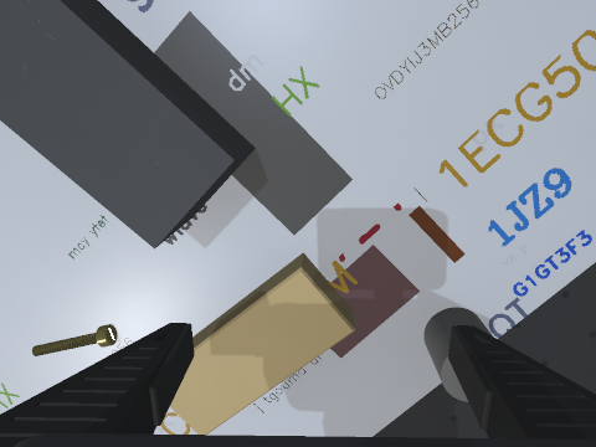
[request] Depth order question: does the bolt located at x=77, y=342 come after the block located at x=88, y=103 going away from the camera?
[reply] Yes
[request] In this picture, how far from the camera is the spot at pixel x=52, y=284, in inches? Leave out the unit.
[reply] 9.2
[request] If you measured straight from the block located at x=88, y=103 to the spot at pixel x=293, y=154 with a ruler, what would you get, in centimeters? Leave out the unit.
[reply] 9.0
